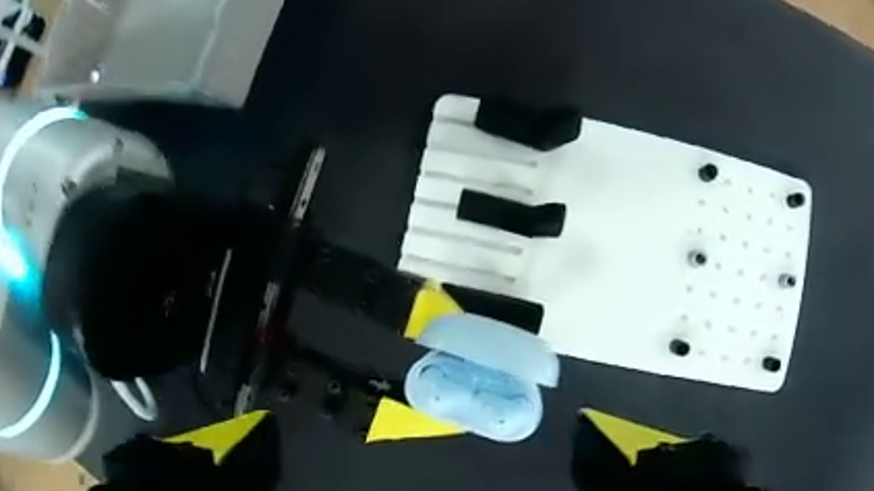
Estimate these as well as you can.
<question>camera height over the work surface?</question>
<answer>0.294 metres</answer>
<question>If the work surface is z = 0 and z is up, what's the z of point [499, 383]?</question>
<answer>0.145 metres</answer>
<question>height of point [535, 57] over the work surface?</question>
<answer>0.000 metres</answer>
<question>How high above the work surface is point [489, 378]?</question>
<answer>0.144 metres</answer>
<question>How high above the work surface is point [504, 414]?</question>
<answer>0.148 metres</answer>
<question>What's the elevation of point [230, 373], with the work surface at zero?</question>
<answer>0.146 metres</answer>
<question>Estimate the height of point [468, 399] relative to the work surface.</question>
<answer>0.148 metres</answer>
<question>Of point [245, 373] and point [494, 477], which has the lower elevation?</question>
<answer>point [494, 477]</answer>
